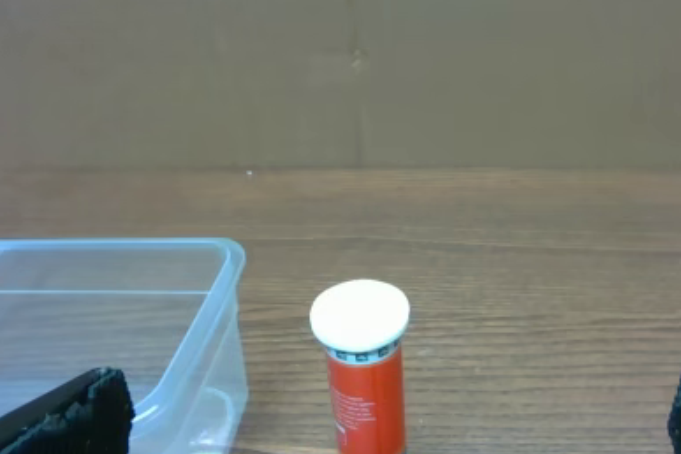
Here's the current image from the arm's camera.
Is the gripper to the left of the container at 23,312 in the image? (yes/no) no
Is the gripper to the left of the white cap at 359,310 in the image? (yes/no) no
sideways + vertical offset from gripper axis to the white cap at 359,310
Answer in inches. left by 0.5 in, down by 1.9 in
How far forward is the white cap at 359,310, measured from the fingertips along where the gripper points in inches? 3.6 in
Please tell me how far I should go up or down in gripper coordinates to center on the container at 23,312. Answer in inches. down by 5.6 in
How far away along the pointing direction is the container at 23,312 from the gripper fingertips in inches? 8.5 in
